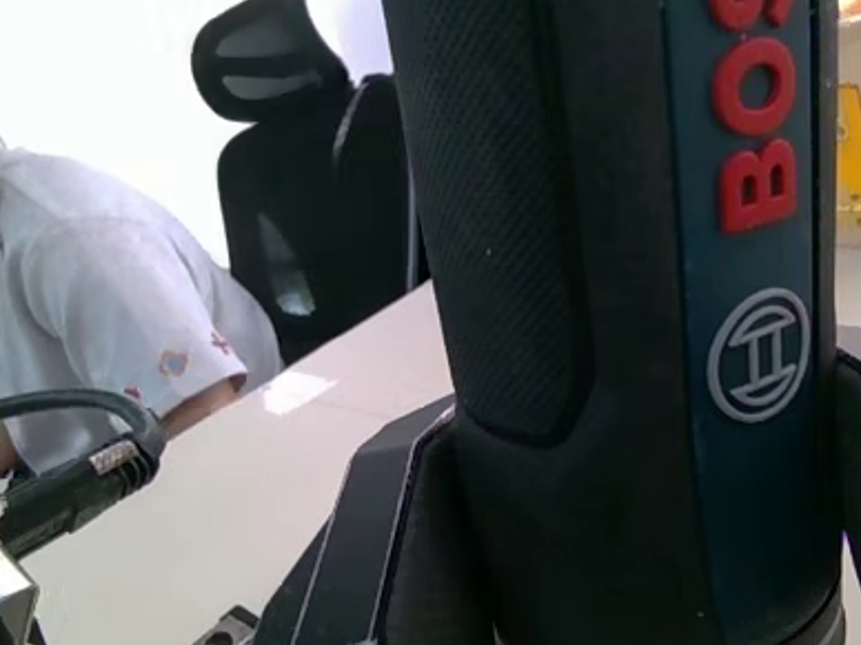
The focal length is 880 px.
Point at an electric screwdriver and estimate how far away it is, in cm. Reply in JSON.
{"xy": [613, 7], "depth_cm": 5.9}
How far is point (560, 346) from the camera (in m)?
0.068
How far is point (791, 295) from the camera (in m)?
0.070
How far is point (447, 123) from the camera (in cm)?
6.6
